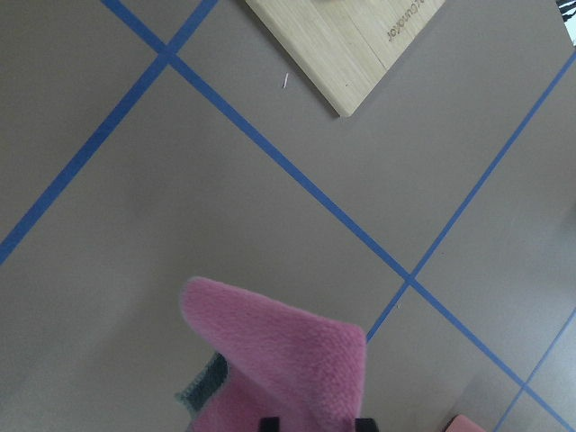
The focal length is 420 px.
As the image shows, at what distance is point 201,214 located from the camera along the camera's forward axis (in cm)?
39.8

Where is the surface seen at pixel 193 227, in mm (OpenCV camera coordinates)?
(-90, 8, 398)

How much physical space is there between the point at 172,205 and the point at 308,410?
252 mm

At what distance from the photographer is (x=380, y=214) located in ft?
1.625

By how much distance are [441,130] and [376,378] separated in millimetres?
334

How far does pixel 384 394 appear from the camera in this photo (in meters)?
0.580

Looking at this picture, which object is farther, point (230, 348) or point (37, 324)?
point (37, 324)

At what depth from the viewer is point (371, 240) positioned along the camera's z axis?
1.641 ft

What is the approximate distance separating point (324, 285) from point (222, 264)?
0.129 m

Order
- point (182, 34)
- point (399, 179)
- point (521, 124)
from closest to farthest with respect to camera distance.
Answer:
point (182, 34), point (399, 179), point (521, 124)

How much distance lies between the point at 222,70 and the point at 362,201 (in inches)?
8.28

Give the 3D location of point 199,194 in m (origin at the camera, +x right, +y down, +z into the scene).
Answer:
(-0.083, -0.022, 0.392)

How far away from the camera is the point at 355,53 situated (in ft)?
1.353

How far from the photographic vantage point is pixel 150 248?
15.16 inches

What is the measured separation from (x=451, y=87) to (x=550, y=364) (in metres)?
0.576

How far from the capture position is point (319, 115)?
1.402ft

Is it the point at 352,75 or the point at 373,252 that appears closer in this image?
the point at 352,75

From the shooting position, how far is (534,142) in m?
0.586

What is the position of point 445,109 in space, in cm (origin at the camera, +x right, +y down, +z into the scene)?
(18.6, -13.0, 49.9)

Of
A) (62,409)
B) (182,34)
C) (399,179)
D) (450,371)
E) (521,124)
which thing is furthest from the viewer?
(450,371)

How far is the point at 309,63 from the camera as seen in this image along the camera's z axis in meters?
0.394

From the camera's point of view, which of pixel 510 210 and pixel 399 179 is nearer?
pixel 399 179

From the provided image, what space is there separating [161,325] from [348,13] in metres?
0.350
